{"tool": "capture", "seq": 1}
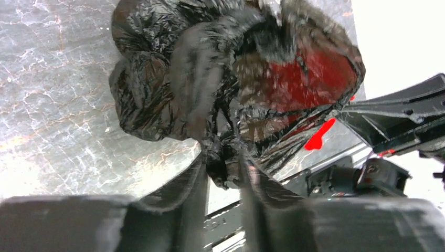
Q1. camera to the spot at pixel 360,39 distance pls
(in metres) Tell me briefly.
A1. Somewhere near 0.715 m.

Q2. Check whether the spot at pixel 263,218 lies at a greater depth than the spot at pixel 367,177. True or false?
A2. False.

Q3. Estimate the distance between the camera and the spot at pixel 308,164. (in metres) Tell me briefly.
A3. Maybe 0.512 m.

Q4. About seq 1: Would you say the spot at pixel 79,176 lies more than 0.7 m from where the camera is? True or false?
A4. False.

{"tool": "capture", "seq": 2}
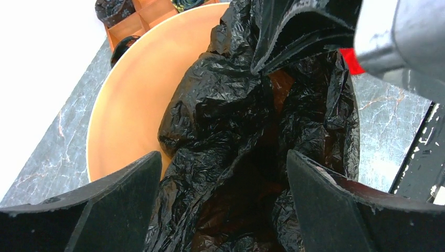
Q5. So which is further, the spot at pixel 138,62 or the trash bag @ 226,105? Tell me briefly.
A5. The spot at pixel 138,62 is farther.

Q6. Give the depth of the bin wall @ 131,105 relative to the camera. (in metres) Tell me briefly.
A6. Looks like 0.249 m.

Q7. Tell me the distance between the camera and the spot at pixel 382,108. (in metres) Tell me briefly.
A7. 0.376 m or so.

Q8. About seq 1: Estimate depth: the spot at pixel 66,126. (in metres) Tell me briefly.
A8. Its depth is about 0.262 m.

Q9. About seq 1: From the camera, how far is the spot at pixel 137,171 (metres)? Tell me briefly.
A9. Approximately 0.304 m.

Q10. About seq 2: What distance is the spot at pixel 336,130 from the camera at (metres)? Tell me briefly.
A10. That's 0.164 m.

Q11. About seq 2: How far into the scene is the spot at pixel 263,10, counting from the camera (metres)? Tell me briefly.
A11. 0.157 m, roughly.

